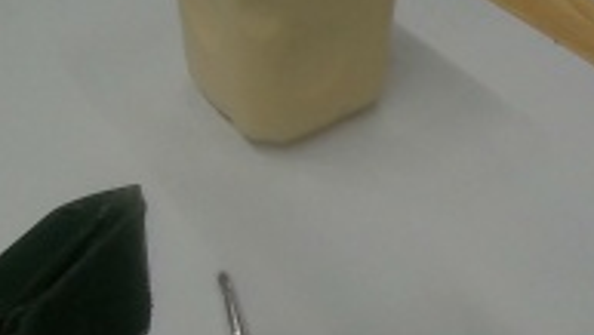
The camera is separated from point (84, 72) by 0.369 m.
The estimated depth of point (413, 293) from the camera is 0.270 m.
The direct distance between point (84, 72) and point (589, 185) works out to 0.267 m.
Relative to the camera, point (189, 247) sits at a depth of 0.287 m.
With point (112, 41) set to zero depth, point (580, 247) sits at -0.104 m.
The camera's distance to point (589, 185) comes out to 0.313 m.
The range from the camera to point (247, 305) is 0.267 m.
